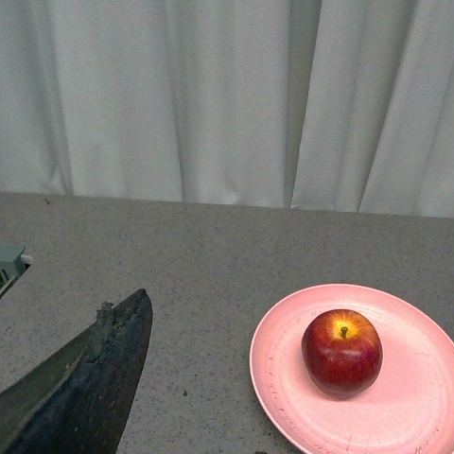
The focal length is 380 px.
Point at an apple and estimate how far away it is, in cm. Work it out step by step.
Location: (340, 340)
Edges: (323, 313), (361, 390)
Apparent span = √((361 - 323)² + (390 - 313)²) = 86 px
Real span ≈ 8.0 cm
Distance from the camera = focal length · real span / apparent span = 380 · 8.0 / 86 = 35.3 cm
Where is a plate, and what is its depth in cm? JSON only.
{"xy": [416, 410], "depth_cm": 37.0}
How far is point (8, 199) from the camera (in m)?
0.689
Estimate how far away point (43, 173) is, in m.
0.692
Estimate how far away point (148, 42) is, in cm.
55.9
